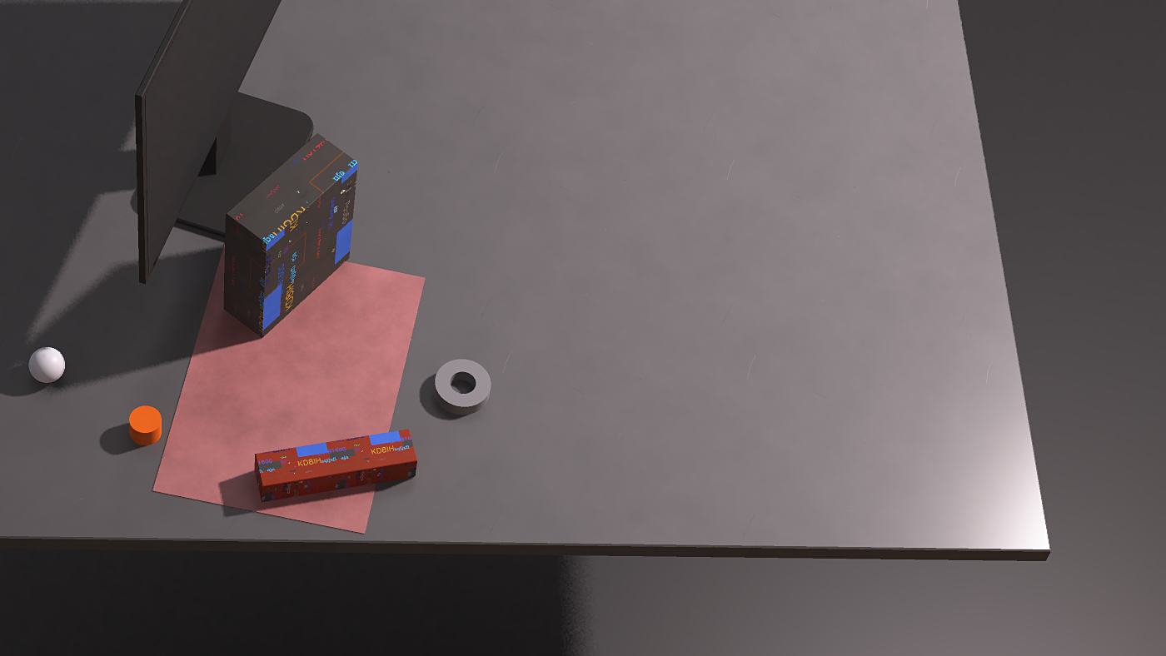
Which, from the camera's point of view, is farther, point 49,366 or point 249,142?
point 249,142

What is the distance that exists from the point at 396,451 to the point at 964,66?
3.381 ft

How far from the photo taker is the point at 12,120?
3.418m

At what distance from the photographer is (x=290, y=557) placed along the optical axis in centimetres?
417.3

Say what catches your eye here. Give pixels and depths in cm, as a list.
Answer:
- cylinder [145,425]: 316.3 cm
- monitor [206,123]: 320.2 cm

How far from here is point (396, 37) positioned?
3.572 m

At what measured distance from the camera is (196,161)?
10.538ft

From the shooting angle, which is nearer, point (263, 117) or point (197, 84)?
point (197, 84)

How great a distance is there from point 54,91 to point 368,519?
74.3 centimetres

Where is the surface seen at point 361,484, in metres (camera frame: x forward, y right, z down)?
(3.185, -0.265, 0.188)

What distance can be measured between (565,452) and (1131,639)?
1415mm

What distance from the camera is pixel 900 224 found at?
138.01 inches

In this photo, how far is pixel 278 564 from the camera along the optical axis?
13.663ft

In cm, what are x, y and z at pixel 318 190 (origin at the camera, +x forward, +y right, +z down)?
(316.6, -31.4, -16.4)

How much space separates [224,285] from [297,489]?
28.2cm

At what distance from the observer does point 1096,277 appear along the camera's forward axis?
467.2 cm

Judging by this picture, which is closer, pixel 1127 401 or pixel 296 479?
pixel 296 479

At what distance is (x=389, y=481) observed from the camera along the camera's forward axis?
10.488ft
